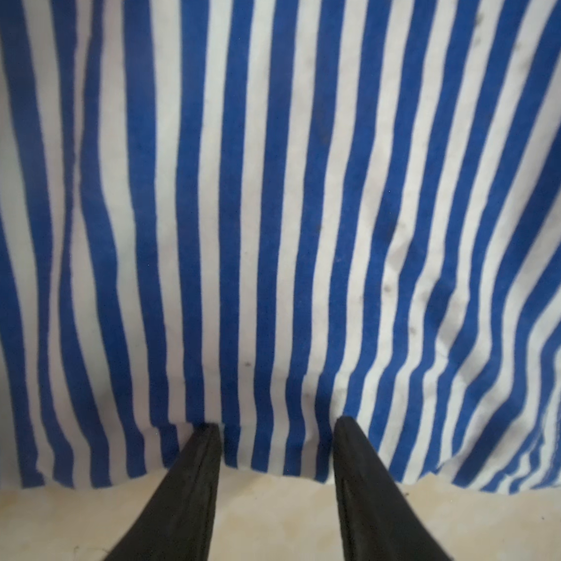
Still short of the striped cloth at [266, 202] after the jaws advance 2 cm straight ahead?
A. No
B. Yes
A
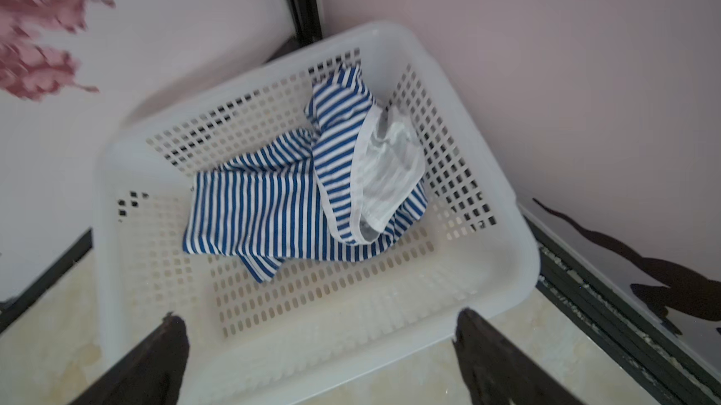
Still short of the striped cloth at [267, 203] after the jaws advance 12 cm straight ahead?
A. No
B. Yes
B
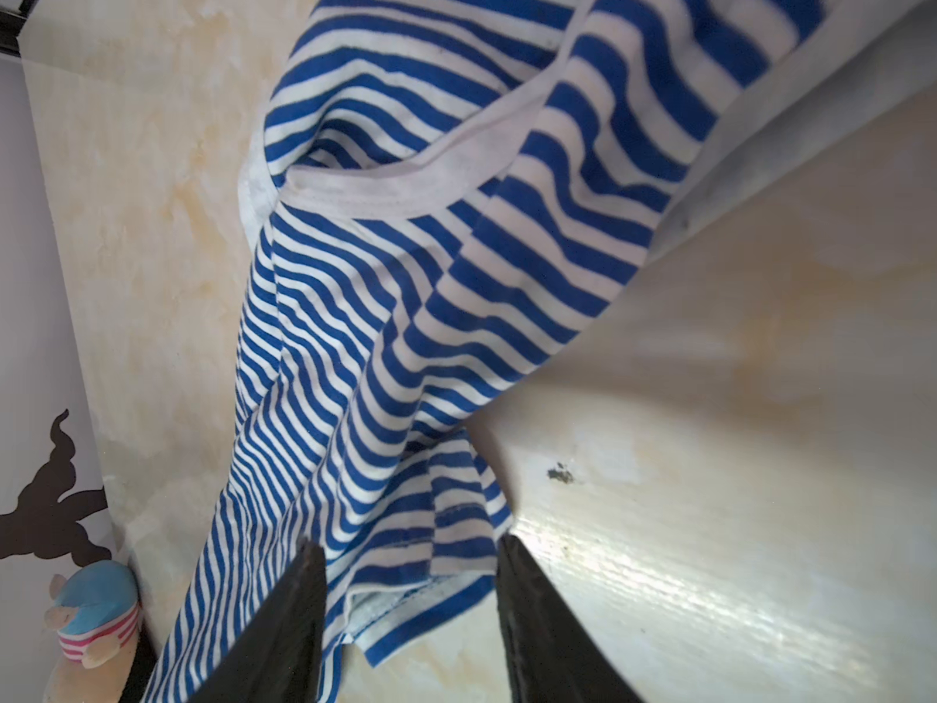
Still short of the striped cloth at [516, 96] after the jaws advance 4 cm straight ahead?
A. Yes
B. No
A
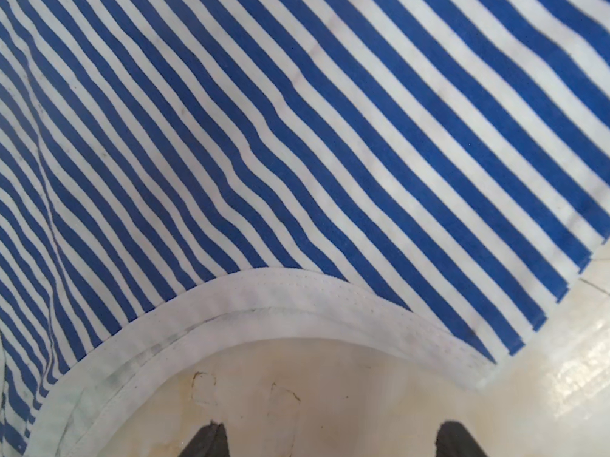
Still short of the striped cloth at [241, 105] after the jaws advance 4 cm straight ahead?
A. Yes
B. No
A
